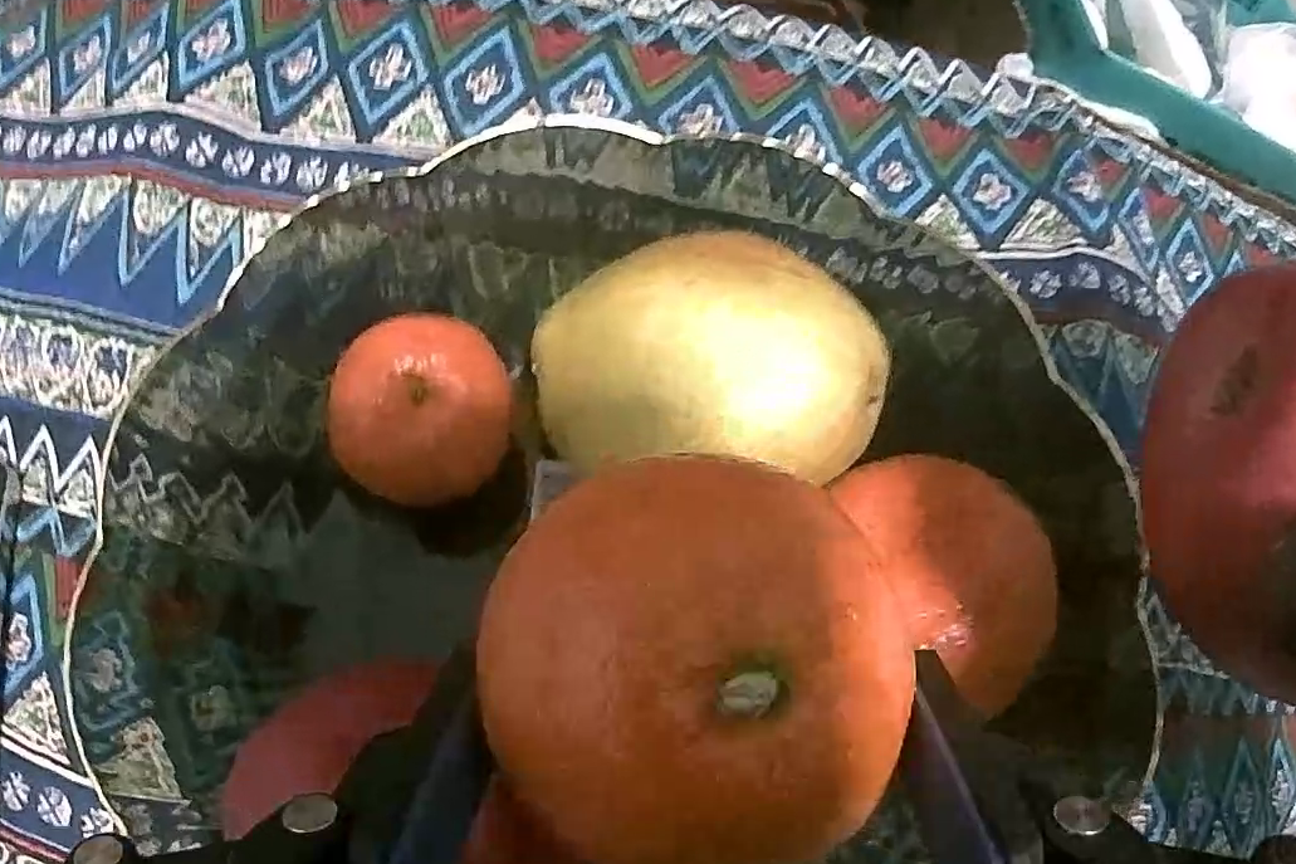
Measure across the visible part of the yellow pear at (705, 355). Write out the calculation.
True span ~ 8.3 cm
Edges: (529, 351), (890, 360)
Apparent span = sqrt((890 - 529)**2 + (360 - 351)**2) = 361 px
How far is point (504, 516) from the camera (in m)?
0.198
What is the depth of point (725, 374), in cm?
15.6
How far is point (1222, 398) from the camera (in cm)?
8.4
